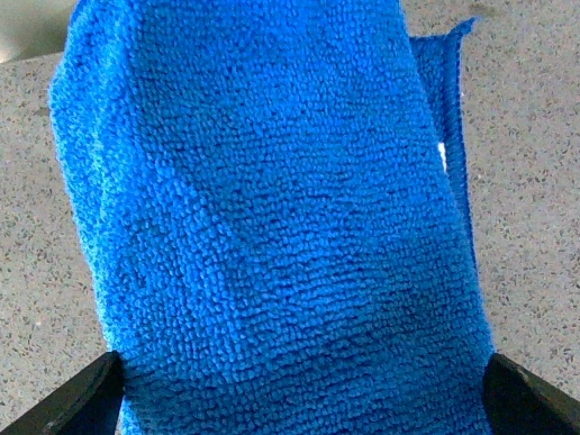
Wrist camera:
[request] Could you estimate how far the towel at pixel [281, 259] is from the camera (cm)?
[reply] 9
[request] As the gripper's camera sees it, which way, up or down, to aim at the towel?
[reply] up
